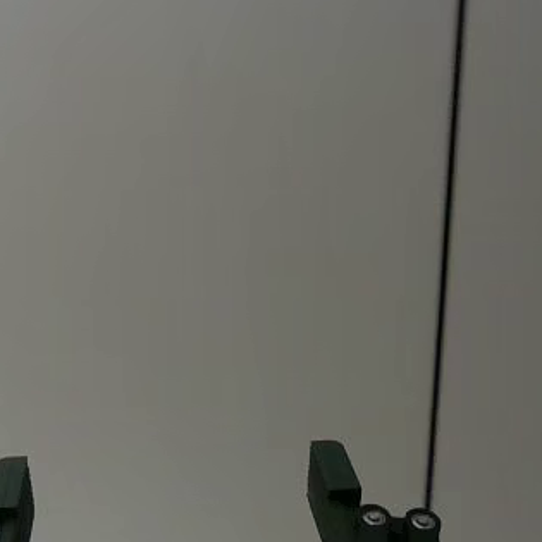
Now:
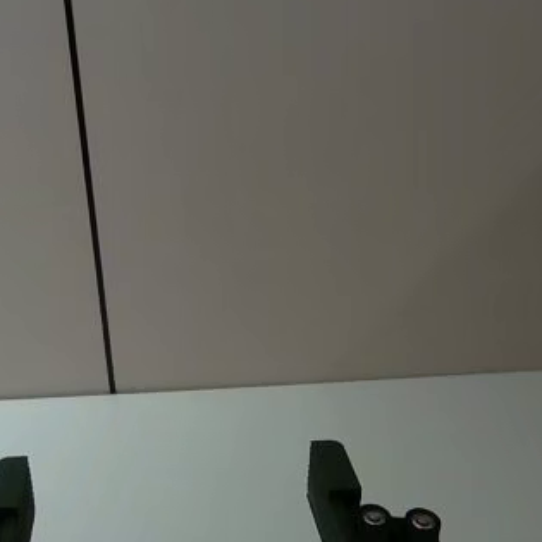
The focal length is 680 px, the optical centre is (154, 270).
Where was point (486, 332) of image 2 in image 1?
out of view
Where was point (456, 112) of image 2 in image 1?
out of view
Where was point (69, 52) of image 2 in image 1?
[439, 282]
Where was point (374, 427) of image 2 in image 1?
out of view
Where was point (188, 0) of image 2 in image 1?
out of view
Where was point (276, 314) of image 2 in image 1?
out of view
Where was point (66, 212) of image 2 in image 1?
[401, 447]
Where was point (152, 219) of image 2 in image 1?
[504, 470]
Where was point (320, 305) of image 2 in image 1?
out of view
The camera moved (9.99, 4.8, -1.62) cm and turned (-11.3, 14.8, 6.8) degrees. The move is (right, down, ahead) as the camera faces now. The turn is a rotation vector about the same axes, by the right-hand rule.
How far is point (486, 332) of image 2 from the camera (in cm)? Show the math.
Match in image 1: out of view, so can't triangulate
Depth by eye ≈ 48.2 cm
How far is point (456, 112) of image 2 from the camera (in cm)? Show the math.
Match in image 1: out of view, so can't triangulate
Depth by eye ≈ 40.4 cm
